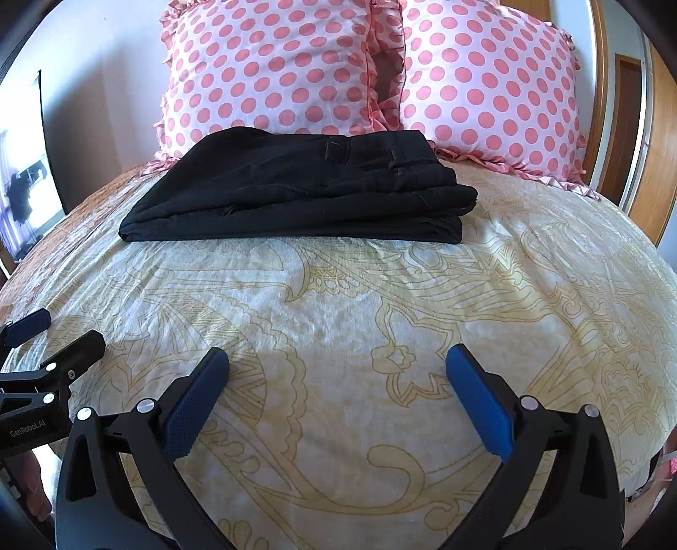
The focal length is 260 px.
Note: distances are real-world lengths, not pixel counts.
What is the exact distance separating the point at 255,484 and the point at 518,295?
176 mm

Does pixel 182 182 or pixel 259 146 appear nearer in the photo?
pixel 182 182

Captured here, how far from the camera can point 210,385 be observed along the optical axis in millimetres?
87

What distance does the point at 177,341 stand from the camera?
0.119 meters

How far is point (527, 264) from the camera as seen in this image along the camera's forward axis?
0.518ft

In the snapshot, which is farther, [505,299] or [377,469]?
[505,299]

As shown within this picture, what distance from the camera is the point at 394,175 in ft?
0.633

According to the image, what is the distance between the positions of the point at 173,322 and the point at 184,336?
0.60 inches

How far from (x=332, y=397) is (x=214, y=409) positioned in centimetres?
5.2

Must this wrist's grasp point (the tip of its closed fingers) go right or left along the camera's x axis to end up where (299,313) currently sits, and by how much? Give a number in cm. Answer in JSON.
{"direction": "left", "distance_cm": 2.1}

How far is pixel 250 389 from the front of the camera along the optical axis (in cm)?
10.2

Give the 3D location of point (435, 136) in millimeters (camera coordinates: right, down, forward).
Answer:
(157, -221, 354)

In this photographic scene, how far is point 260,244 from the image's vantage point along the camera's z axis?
0.608ft

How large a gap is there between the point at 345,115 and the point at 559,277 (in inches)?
14.59

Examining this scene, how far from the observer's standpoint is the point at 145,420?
0.172ft

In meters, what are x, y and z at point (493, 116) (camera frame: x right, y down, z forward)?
(0.248, -0.250, 0.300)

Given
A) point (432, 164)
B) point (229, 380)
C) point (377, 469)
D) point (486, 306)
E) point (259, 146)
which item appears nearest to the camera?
point (377, 469)

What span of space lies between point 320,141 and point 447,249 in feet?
0.651

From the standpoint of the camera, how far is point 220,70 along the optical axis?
1.042 ft

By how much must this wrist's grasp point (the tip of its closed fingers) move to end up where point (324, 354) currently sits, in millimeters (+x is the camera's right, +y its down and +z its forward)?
(-7, 0, -13)

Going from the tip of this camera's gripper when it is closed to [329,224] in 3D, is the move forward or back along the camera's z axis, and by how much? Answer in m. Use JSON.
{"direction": "forward", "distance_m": 0.050}

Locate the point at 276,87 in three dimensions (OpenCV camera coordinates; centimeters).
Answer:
(-9.7, -30.4, 33.5)

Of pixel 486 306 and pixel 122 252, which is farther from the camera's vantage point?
pixel 122 252

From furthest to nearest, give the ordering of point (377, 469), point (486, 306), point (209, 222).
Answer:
point (209, 222)
point (486, 306)
point (377, 469)

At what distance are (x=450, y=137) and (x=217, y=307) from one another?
15.88 inches

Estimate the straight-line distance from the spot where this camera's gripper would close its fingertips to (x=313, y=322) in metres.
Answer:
0.018

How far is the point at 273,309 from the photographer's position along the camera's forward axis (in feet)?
0.448
